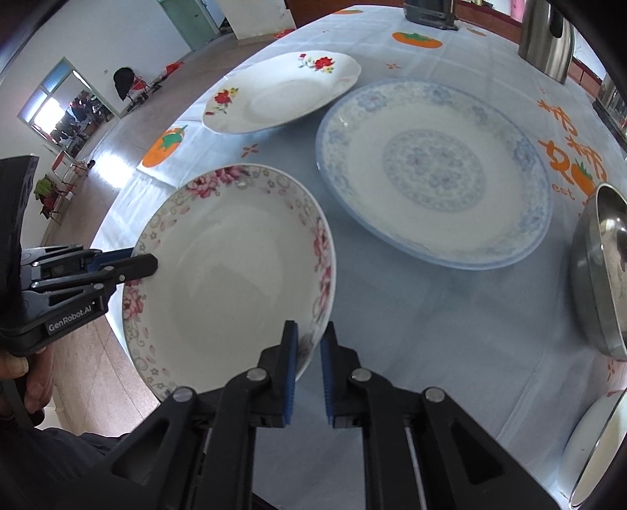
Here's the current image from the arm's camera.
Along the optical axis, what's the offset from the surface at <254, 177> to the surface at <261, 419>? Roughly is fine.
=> about -0.09 m
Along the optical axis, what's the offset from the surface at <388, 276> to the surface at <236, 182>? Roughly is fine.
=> about 0.03 m
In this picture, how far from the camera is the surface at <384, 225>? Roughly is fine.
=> about 0.13 m
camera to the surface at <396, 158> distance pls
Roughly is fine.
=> about 0.16 m
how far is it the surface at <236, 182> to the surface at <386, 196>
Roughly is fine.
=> about 0.11 m
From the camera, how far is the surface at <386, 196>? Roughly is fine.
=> about 0.15 m
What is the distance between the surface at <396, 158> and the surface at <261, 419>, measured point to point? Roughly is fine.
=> about 0.18 m
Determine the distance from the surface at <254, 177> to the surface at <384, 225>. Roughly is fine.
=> about 0.10 m
